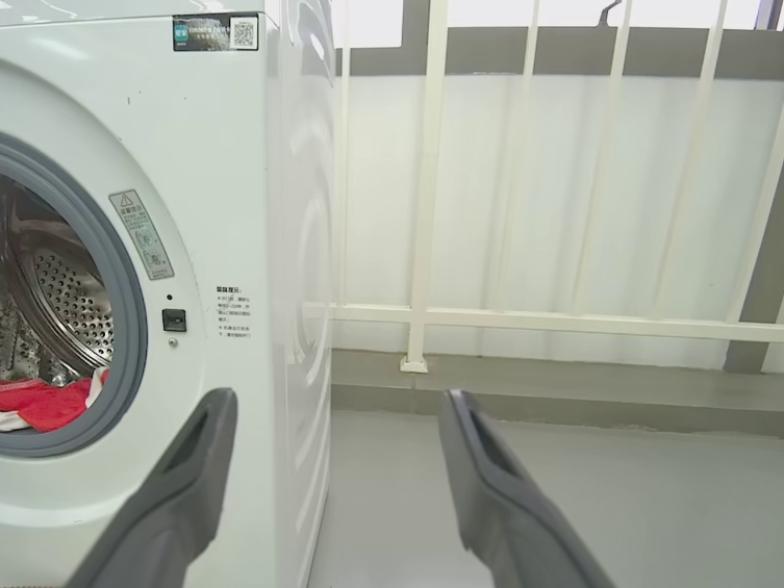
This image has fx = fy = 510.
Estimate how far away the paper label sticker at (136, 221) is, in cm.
42.5
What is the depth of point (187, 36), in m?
0.37
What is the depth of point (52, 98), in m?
0.41
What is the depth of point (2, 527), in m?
0.54
